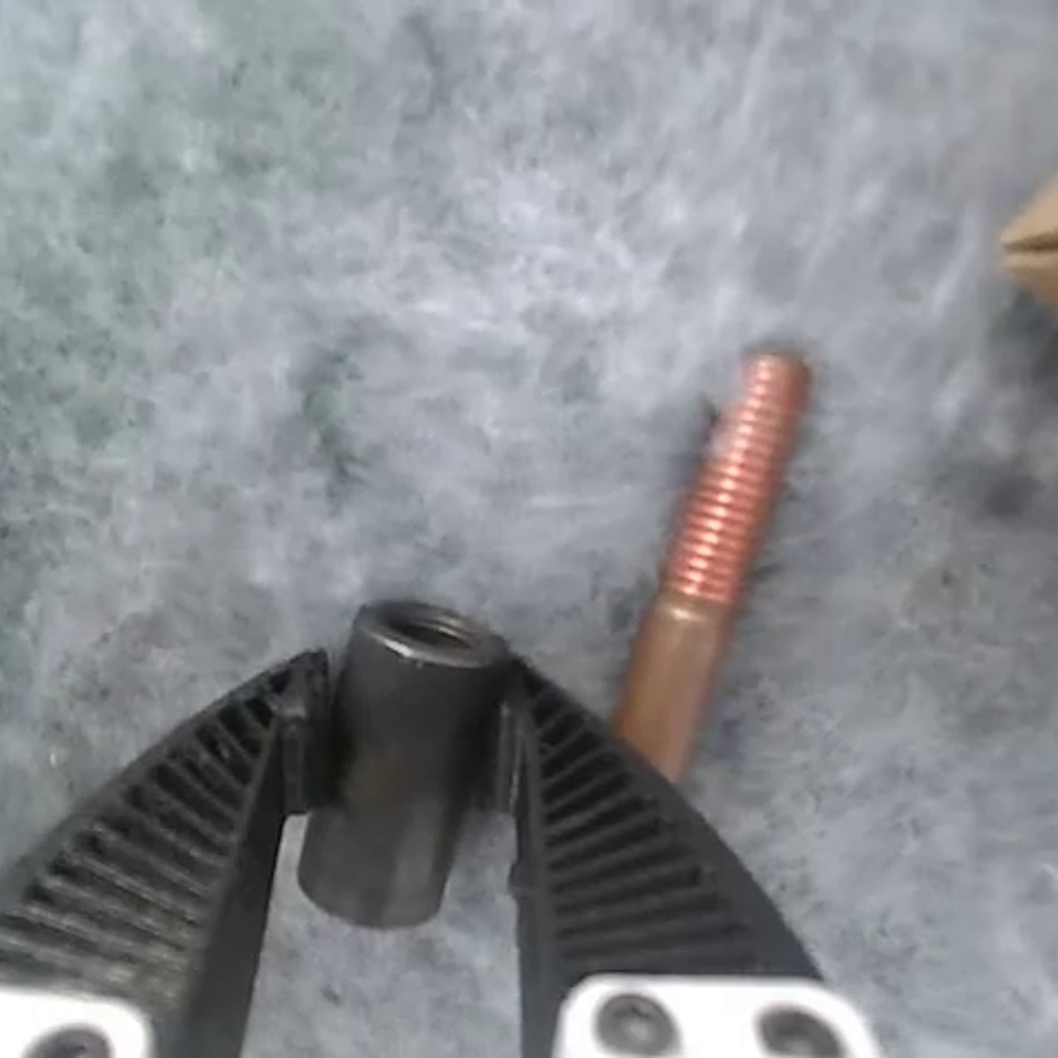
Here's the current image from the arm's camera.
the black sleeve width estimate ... 18 mm
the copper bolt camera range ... 111 mm
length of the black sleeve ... 38 mm
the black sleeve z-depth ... 113 mm
